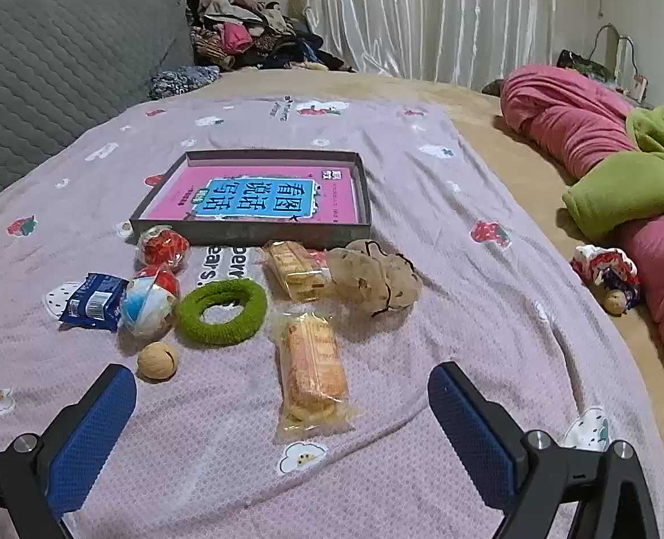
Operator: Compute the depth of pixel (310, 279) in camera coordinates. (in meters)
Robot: That's 0.325 meters.
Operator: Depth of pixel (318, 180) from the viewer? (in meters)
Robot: 0.547 meters or so.
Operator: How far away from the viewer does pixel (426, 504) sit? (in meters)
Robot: Around 0.190 meters.
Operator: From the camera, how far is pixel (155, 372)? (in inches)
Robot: 9.4 inches from the camera.
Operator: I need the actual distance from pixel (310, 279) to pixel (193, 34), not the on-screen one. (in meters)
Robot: Just about 1.940 meters.
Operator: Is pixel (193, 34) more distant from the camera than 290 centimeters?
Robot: nope
